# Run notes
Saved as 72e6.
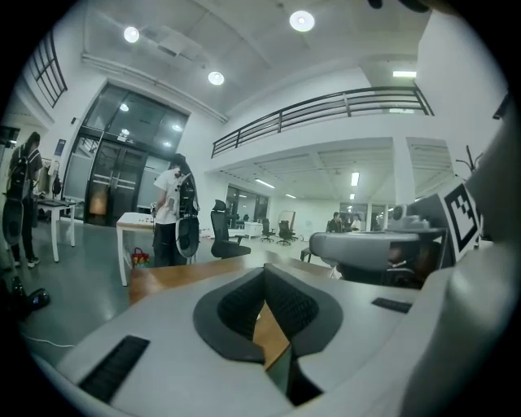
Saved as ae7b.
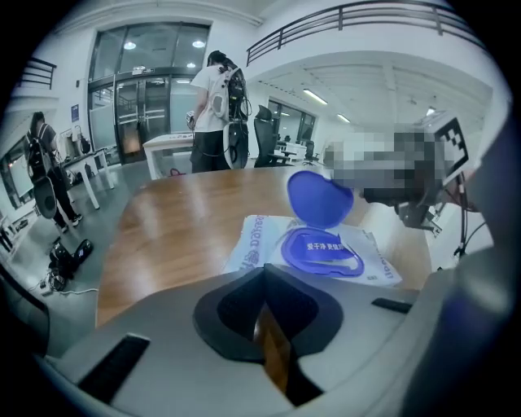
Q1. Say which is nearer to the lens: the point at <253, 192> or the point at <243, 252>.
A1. the point at <243, 252>

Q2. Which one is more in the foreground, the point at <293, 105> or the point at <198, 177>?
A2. the point at <198, 177>

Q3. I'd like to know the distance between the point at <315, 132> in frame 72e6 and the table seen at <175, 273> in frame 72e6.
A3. about 2.56 metres

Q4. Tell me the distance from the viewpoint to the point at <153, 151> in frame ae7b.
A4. about 0.92 metres

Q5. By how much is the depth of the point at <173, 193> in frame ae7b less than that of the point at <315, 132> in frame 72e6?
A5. 1.64 metres

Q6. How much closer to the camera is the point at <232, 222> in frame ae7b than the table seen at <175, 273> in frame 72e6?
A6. 0.25 metres

